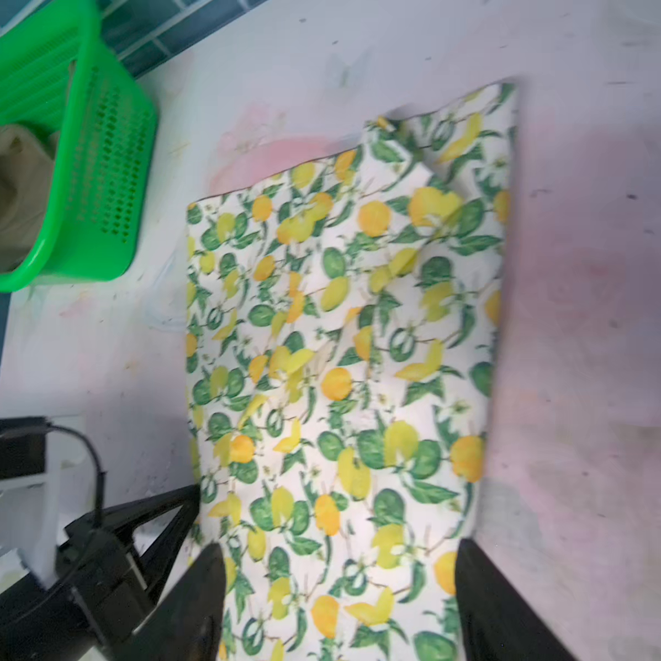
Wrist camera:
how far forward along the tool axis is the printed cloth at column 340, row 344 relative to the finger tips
Roughly 0.179 m.
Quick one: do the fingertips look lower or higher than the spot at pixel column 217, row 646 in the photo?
Higher.
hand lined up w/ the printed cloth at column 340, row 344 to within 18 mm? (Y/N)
N
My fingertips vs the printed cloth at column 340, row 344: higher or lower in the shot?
Lower.
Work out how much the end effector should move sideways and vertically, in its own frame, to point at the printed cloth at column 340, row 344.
Right: 0.007 m and down: 0.035 m.
